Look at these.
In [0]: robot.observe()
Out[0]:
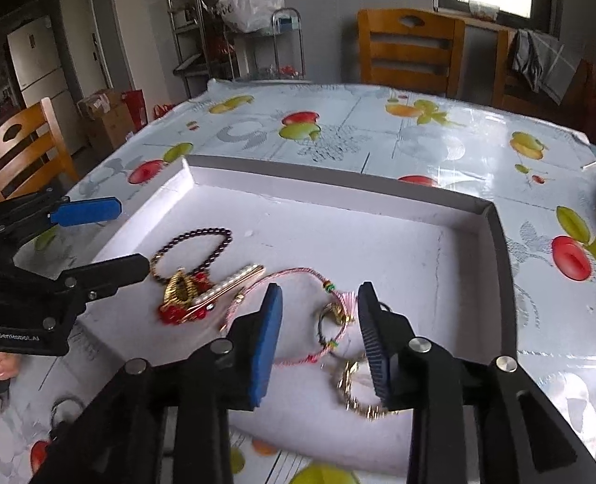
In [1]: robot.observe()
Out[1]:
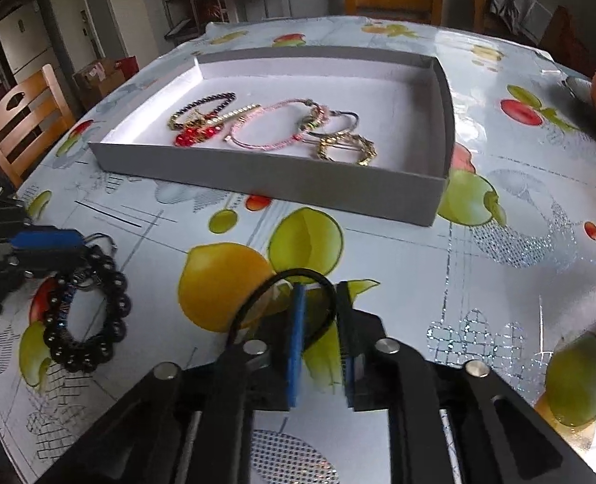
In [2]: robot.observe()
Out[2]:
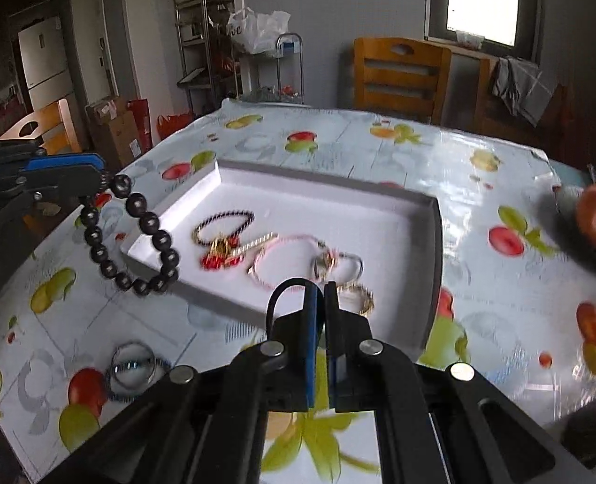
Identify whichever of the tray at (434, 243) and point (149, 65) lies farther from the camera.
Point (149, 65)

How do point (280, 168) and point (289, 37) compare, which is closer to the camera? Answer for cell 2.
Point (280, 168)

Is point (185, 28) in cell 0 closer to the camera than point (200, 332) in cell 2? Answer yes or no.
No

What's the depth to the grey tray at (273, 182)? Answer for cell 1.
167 mm

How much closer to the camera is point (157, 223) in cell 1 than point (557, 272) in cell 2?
52 mm

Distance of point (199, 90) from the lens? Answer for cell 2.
2343 mm

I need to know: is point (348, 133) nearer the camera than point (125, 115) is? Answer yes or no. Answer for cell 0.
Yes

